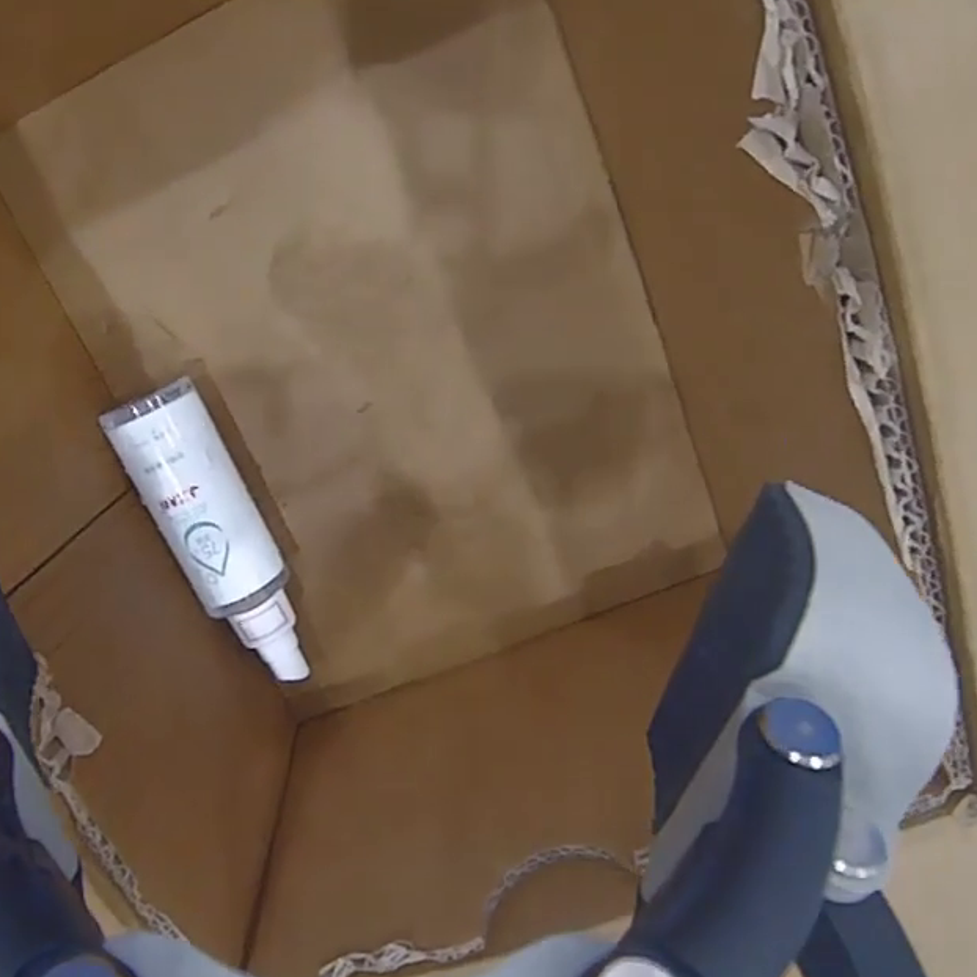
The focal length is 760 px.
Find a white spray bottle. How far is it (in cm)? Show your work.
Position in the image: (204, 520)
Edge pixels: (143, 397), (301, 681)
Span in the image = √((301 - 143)² + (681 - 397)²) = 325 px
Actual span ≈ 14.0 cm
Depth = focal length × actual span / span in the image = 760 × 14.0 / 325 = 32.7 cm
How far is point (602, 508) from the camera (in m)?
0.337
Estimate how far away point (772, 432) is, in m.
0.226
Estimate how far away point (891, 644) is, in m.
0.083
